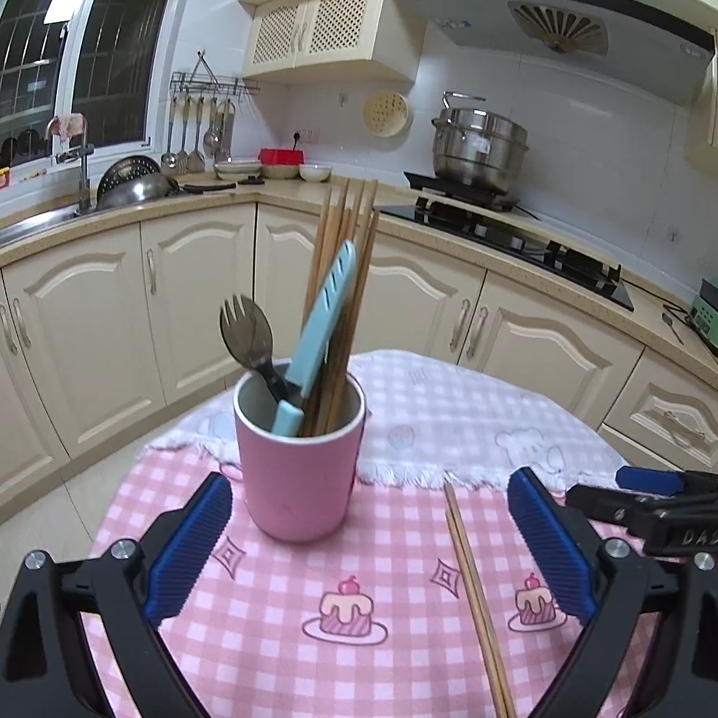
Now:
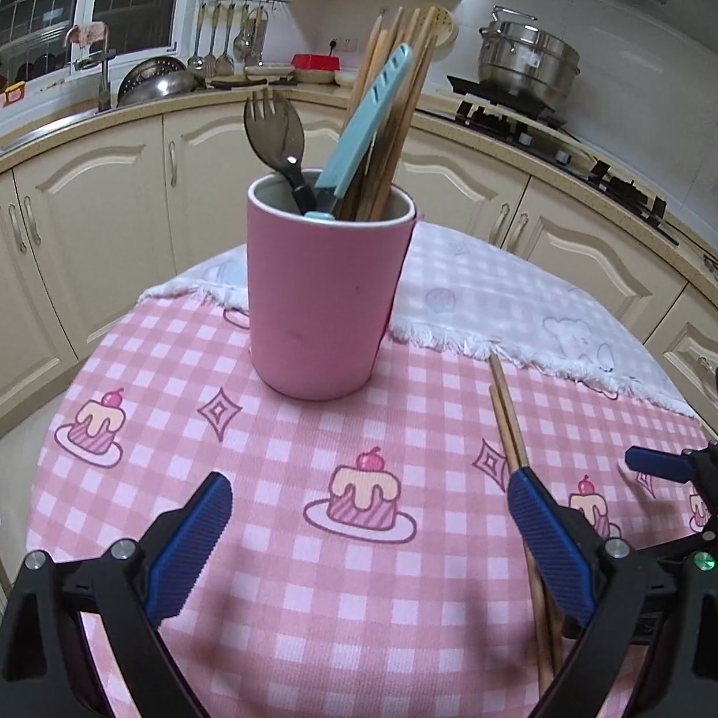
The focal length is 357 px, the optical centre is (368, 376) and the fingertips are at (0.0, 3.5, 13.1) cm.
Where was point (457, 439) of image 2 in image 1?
[417, 561]
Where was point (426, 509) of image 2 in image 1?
[394, 618]
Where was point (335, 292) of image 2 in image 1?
[309, 481]
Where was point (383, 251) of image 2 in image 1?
[342, 451]
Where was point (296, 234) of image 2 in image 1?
[276, 450]
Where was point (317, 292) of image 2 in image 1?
[296, 482]
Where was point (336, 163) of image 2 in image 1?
[301, 360]
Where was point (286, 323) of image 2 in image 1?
[275, 498]
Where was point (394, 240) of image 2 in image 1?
[350, 441]
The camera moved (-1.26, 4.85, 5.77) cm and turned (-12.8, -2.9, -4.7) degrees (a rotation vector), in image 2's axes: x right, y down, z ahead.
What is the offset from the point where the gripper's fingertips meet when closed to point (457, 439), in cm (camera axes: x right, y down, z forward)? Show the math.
In image 1: (417, 561)
Lens distortion: significant, but it mostly cancels in the depth
Corrected for the turn = (417, 561) rotated by (12.8, 2.9, 4.7) degrees = (420, 474)
Parallax in x = 420 - 457 = -37 px
Pixels from centre = 420 - 368 = 52 px
Depth = (focal length * move right - pixels from centre * move ahead) / parallax = (357 * (-1.26) - 52 * 5.77) / (-37) = (-449.82 - 300.04) / (-37) = -749.86 / (-37) = 20.3 cm
Right of the camera: about 5.2 cm
Down from the camera: about 3.7 cm
From the fingertips = (right, down, depth) - fingertips = (5.2, 3.7, 20.3) - (0.0, 3.5, 13.1) = (5.2, 0.2, 7.2) cm
Between the fingers? no
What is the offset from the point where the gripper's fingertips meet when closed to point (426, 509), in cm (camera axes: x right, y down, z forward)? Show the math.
In image 1: (394, 618)
Lens distortion: too large to triangulate
Estimated depth: about 17.1 cm
Right of the camera: about 2.9 cm
Down from the camera: about 6.8 cm
From the fingertips = (right, down, depth) - fingertips = (2.9, 6.8, 17.1) - (0.0, 3.5, 13.1) = (2.9, 3.3, 4.0) cm
Between the fingers? no
